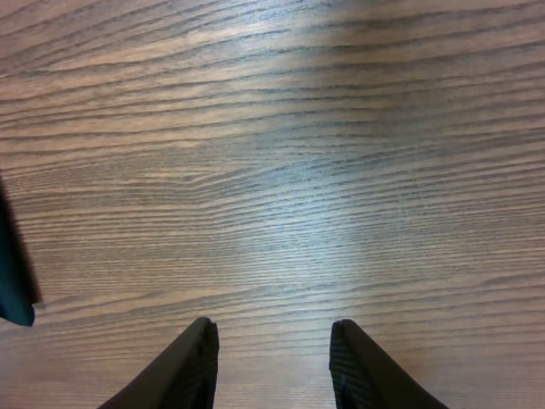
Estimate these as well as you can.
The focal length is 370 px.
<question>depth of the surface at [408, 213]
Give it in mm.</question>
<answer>Estimated at 205 mm.</answer>
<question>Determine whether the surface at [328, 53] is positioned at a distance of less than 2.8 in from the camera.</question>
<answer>nope</answer>
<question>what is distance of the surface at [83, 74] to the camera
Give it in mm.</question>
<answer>Roughly 189 mm from the viewpoint.</answer>
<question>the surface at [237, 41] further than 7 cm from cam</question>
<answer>yep</answer>
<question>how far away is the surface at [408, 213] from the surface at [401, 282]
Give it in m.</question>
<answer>The distance is about 0.053 m.</answer>
